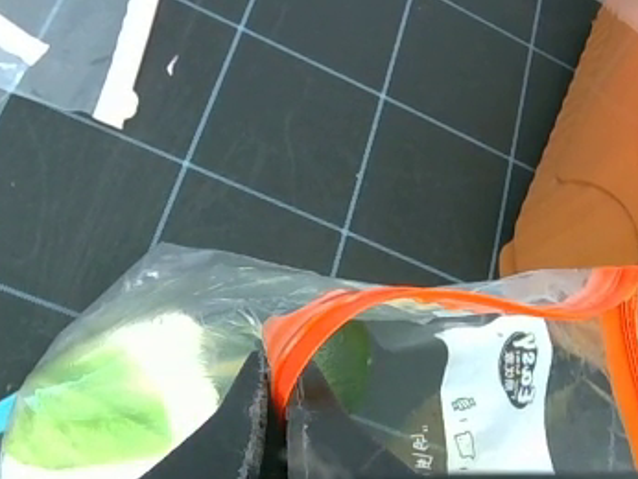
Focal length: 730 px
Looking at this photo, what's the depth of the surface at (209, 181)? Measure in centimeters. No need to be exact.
42 centimetres.
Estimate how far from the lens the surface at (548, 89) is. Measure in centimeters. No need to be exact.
56 centimetres.
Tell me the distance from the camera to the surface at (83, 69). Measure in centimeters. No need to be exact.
42 centimetres.
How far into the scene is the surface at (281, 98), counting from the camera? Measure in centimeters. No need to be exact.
46 centimetres.
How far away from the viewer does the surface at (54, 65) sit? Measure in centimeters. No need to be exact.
41 centimetres.
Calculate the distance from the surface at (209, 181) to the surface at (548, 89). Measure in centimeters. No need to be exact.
28 centimetres.
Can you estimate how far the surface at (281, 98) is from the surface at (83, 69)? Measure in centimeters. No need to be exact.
12 centimetres.
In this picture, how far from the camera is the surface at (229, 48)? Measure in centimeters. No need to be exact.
46 centimetres.
